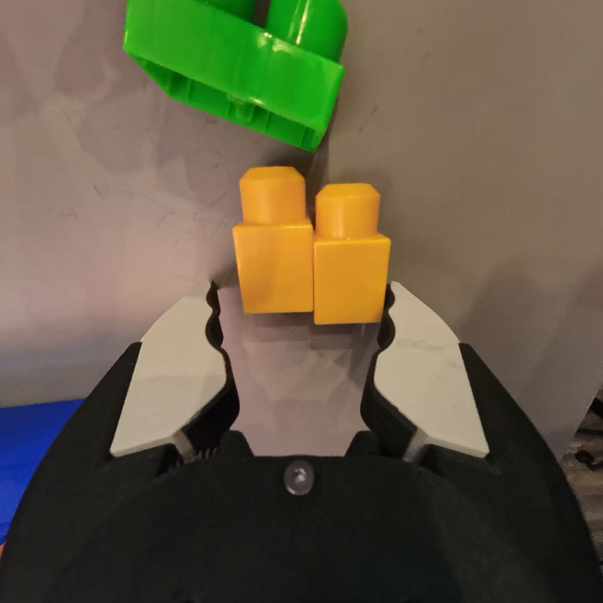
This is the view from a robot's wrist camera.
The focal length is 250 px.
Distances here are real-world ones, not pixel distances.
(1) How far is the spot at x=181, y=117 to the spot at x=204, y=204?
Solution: 0.03 m
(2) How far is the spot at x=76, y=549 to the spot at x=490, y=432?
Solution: 0.09 m
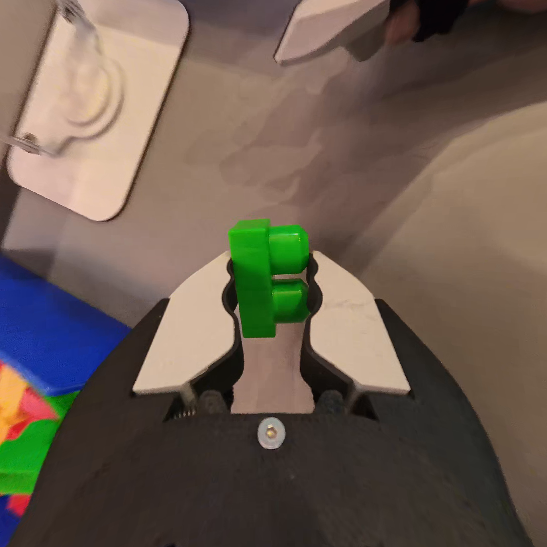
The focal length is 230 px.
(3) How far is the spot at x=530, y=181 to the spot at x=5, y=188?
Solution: 0.50 m
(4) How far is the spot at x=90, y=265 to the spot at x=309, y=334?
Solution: 0.26 m
